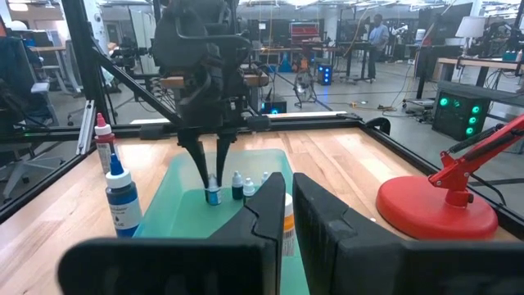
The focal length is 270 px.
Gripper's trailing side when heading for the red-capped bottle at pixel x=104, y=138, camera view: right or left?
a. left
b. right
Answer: b
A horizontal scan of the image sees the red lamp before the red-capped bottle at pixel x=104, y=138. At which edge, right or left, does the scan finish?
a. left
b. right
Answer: a
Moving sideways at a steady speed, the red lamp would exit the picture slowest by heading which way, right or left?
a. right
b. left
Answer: b
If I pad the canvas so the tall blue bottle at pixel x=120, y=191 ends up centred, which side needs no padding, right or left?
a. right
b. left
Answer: a
